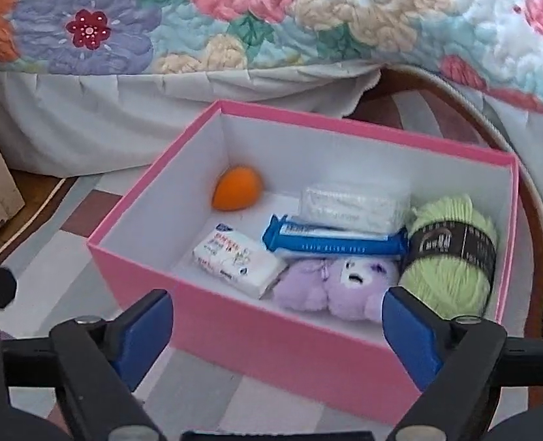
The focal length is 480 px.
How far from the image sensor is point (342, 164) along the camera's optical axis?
1.458 ft

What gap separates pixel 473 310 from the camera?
0.326 m

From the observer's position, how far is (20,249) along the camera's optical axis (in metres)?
0.487

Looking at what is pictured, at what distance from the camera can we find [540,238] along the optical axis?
388 millimetres

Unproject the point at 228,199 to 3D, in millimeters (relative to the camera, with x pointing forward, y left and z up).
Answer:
(485, 42, 21)

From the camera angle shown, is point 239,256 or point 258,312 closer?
point 258,312

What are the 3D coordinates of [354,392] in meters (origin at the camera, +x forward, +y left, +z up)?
(0.311, -0.055, -0.116)

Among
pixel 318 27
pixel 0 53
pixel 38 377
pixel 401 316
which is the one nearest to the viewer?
pixel 38 377

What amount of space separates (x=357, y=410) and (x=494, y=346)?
27.2cm

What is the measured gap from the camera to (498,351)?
0.270 ft

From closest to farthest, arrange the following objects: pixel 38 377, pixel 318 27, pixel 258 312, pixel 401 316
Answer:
pixel 38 377
pixel 401 316
pixel 258 312
pixel 318 27

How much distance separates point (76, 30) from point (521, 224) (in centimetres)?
48.1

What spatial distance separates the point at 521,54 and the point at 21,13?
1.572ft

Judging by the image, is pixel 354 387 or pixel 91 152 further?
pixel 91 152

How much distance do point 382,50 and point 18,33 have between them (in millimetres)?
380

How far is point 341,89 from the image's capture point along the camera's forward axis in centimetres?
49.1

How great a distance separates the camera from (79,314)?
1.392 ft

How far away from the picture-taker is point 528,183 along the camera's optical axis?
377mm

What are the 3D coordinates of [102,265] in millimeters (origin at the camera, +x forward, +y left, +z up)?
(343, 123, -34)

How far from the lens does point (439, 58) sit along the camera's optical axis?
37.8 cm

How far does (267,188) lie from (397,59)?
187mm

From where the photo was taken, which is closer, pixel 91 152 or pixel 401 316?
pixel 401 316

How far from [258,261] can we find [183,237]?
0.082m
